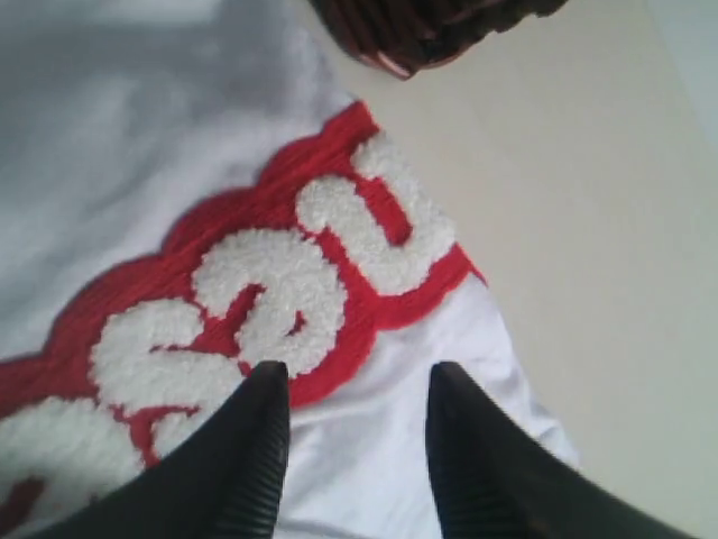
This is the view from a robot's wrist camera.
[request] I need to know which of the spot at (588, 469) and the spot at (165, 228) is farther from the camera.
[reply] Farther: the spot at (588, 469)
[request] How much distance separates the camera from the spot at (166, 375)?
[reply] Roughly 15.0 cm.
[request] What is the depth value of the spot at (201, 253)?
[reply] It's 15.3 cm away.
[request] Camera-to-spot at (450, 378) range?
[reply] The camera is 10.6 cm from the spot at (450, 378).
